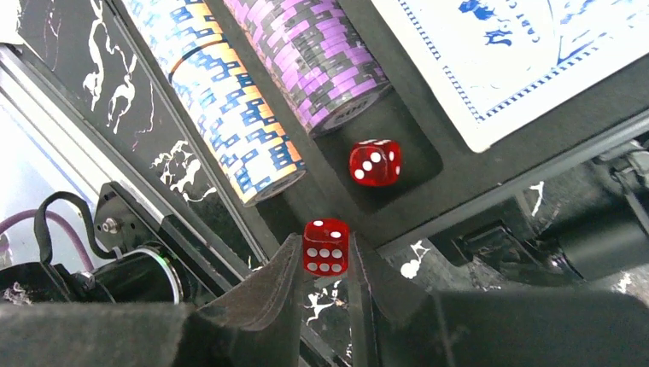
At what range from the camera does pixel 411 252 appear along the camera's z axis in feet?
0.677

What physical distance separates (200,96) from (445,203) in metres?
0.113

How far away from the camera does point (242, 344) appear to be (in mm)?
44

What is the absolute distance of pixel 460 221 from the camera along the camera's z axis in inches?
5.33

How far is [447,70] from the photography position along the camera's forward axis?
0.390 ft

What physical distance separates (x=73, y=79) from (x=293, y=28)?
0.296 meters

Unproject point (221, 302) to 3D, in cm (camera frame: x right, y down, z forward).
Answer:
(-2.2, 2.5, 7.8)

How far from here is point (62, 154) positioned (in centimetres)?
37.7

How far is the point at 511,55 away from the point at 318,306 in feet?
0.641

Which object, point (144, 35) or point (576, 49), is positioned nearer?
point (576, 49)

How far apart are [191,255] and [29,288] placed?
11.0 centimetres

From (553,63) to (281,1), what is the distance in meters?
0.091

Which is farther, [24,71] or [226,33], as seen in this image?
[24,71]

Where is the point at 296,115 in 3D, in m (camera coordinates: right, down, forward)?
(-0.011, -0.027, 0.147)

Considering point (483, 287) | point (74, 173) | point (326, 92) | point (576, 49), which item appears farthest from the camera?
point (74, 173)

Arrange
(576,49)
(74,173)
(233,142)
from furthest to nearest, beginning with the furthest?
(74,173), (233,142), (576,49)

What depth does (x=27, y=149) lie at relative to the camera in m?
0.406

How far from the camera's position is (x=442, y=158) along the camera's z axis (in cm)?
13.3

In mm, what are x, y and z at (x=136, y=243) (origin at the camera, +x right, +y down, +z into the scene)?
(-171, 55, 337)

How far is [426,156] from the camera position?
147mm

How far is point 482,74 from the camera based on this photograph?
0.375 feet

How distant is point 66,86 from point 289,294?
0.364 m

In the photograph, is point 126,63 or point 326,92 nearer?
point 326,92
